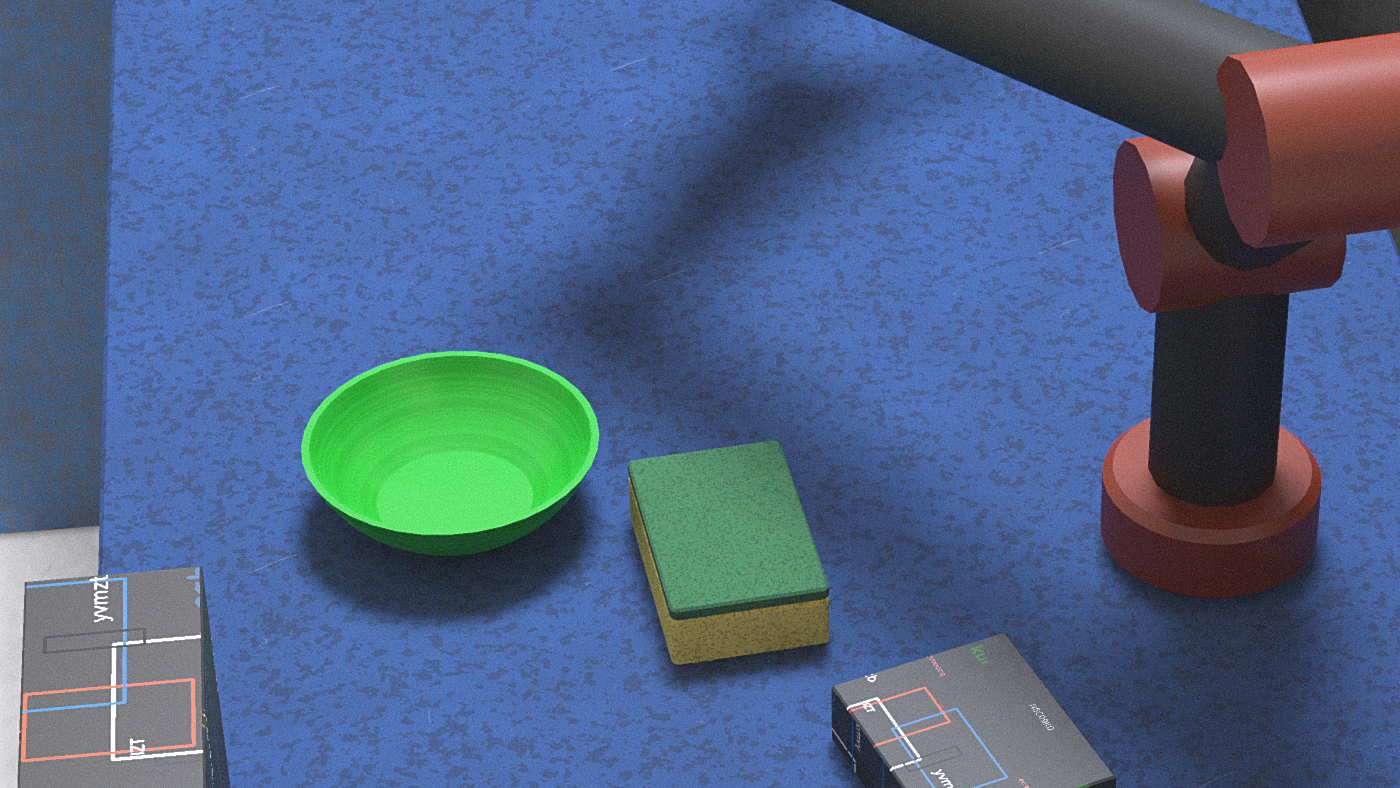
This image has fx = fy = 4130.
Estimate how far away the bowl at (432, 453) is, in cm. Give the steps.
Physical size ≈ 11.8 cm
Edge pixels: (302, 453), (595, 453)
Size in pixels = 595 − 302 = 293 px
Distance = focal length × physical size ÷ size in pixels = 4130 × 11.8 ÷ 293 = 166.3 cm
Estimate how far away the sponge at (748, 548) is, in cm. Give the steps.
Physical size ≈ 6.6 cm
Edge pixels: (644, 564), (812, 539)
Size in pixels = √((812 − 644)² + (564 − 539)²) = 170 px
Distance = focal length × physical size ÷ size in pixels = 4130 × 6.6 ÷ 170 = 160.3 cm
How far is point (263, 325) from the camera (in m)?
1.783
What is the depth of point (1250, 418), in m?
1.589
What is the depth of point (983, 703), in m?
1.536
